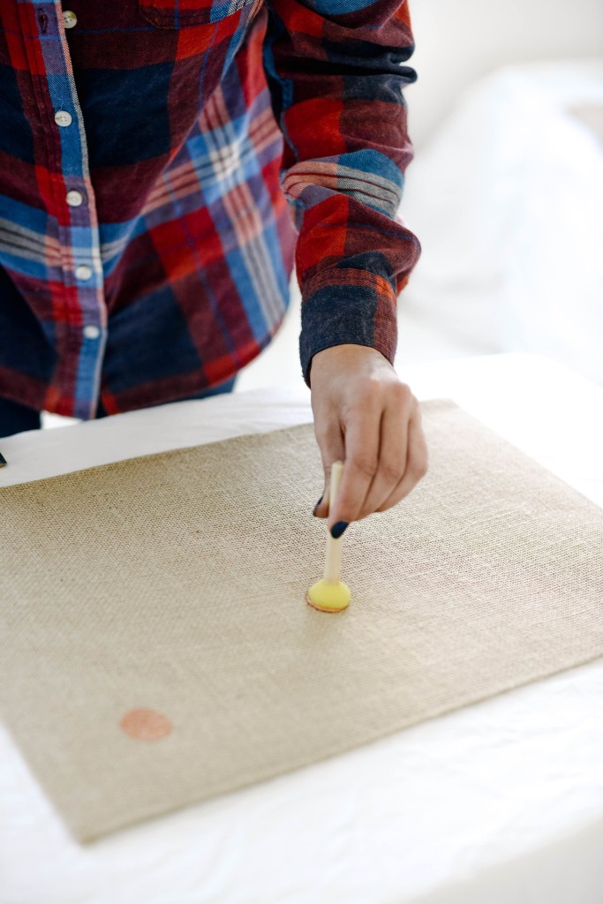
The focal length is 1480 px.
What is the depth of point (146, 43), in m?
1.16
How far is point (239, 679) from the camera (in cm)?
96.9
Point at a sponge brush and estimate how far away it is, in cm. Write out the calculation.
Pixel: (331, 576)
Endpoints: (329, 611), (336, 461)
Span in pixels = √((336 - 329)² + (611 - 461)²) = 150 px
Real span ≈ 10.5 cm
Distance from the camera = focal length · real span / span in pixels = 1480 · 10.5 / 150 = 103.6 cm
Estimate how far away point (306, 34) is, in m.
1.21
